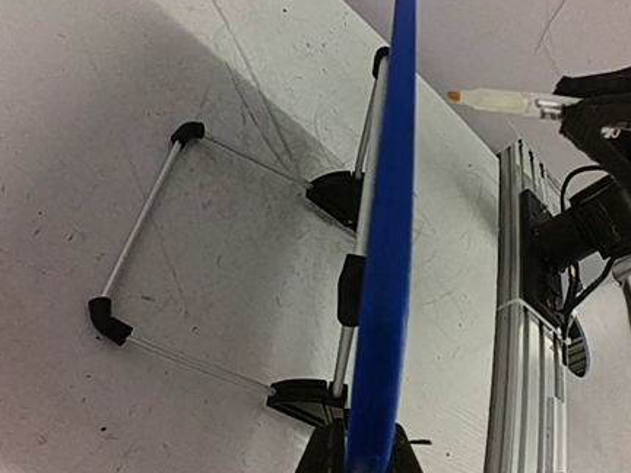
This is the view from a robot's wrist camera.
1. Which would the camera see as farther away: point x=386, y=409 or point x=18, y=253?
It's point x=18, y=253.
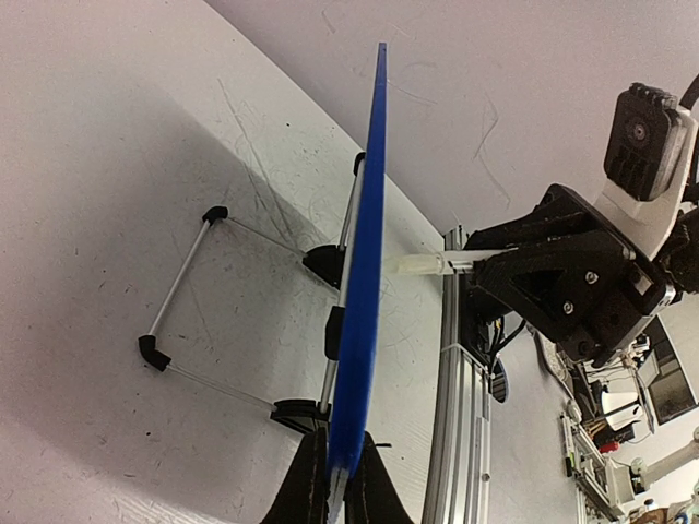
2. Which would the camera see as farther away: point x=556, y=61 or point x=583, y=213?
It's point x=556, y=61.
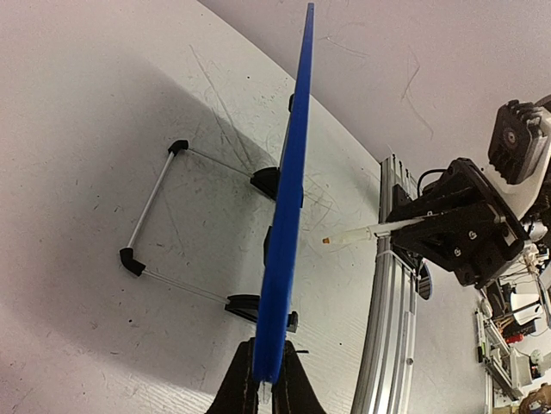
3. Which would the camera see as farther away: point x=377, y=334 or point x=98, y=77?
It's point x=377, y=334.
